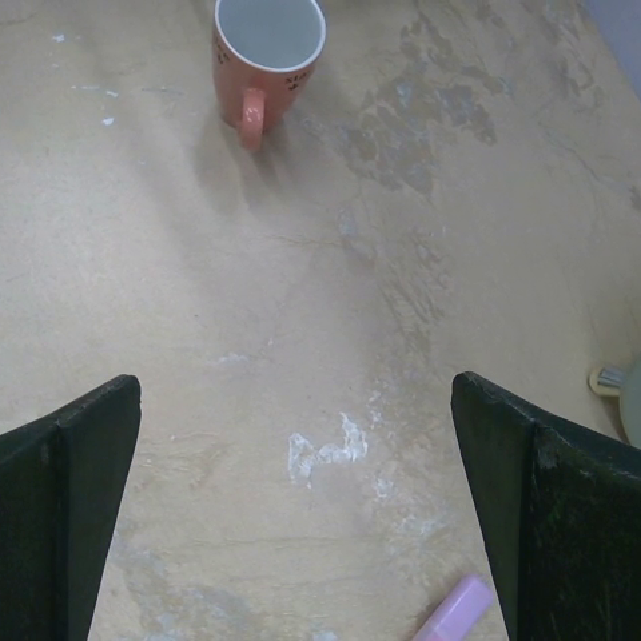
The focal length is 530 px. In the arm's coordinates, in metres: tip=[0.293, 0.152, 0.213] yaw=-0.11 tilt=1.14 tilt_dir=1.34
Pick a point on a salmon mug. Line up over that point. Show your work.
Salmon mug: at (267, 40)
Where the gripper would land: (223, 421)
Error right in the image: about 0.016 m
Error up in the image: about 0.245 m
Image right, in the arm's axes = (cos(yaw), sin(yaw)) = (cos(-0.11), sin(-0.11)) = (0.994, -0.110)
Image up, in the arm's axes = (-sin(yaw), cos(yaw)) = (0.110, 0.994)
Move = error right * image right + error up * image up = 0.016 * (0.994, -0.110) + 0.245 * (0.110, 0.994) = (0.043, 0.242) m
New position = tip + move = (0.293, 0.152) + (0.043, 0.242) = (0.336, 0.394) m
Length of the move = sqrt(0.043^2 + 0.242^2) = 0.246 m
Lined up before moving (within 0.02 m)? 0.246 >= 0.02, so no
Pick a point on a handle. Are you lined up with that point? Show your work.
Handle: at (253, 99)
Where the gripper would land: (223, 421)
Error right in the image: about 0.004 m
Error up in the image: about 0.188 m
Image right, in the arm's axes = (cos(yaw), sin(yaw)) = (cos(-0.11), sin(-0.11)) = (0.994, -0.110)
Image up, in the arm's axes = (-sin(yaw), cos(yaw)) = (0.110, 0.994)
Move = error right * image right + error up * image up = 0.004 * (0.994, -0.110) + 0.188 * (0.110, 0.994) = (0.025, 0.186) m
New position = tip + move = (0.293, 0.152) + (0.025, 0.186) = (0.318, 0.338) m
Length of the move = sqrt(0.025^2 + 0.186^2) = 0.188 m
Lined up (within 0.02 m)? 0.188 >= 0.02, so no
